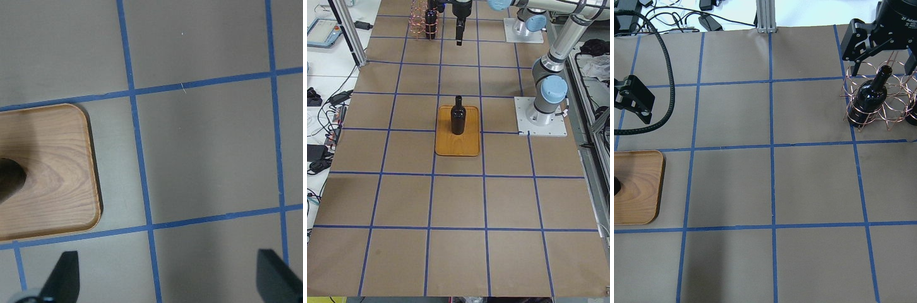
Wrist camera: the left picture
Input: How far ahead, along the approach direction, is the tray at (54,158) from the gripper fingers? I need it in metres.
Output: 0.35 metres.
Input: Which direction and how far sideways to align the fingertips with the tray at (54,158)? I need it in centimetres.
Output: Left by 17 centimetres.
